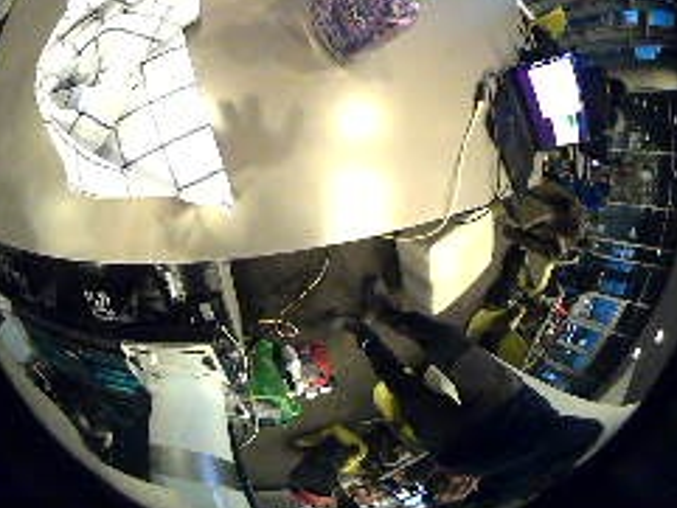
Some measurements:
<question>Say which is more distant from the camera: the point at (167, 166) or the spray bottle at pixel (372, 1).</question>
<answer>point at (167, 166)</answer>
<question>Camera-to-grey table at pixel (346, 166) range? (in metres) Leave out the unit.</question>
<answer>0.273</answer>
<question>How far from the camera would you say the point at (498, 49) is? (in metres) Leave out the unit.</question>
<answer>0.329</answer>
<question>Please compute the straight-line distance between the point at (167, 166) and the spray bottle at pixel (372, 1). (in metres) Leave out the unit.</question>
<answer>0.285</answer>
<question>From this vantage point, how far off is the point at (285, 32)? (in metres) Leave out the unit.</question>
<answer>0.161</answer>
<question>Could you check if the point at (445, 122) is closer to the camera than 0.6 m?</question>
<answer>yes</answer>
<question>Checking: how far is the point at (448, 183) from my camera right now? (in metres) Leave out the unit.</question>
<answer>0.372</answer>
